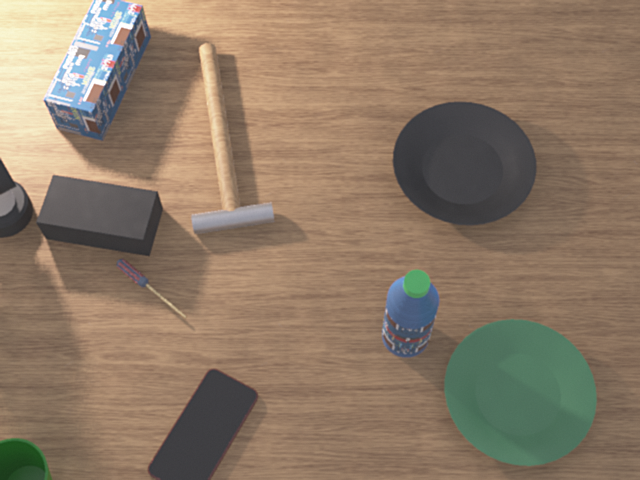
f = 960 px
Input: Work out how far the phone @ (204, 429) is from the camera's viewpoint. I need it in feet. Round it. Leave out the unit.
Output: 4
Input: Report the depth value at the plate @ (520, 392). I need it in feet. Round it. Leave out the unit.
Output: 4
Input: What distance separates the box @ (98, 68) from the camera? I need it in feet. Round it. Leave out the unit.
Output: 4
